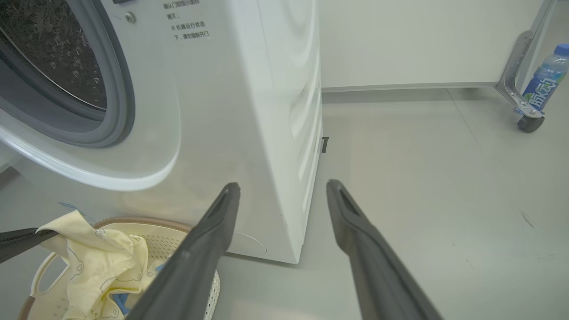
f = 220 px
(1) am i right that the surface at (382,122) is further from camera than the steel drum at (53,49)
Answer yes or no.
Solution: yes
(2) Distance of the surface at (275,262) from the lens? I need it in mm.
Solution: approx. 448 millimetres
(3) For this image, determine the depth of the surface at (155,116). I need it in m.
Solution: approx. 0.24 metres
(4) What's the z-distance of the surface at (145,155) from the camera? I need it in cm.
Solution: approx. 30 centimetres
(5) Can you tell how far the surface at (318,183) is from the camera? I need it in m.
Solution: approx. 0.58 metres
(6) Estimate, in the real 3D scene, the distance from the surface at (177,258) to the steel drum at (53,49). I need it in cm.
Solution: approx. 52 centimetres
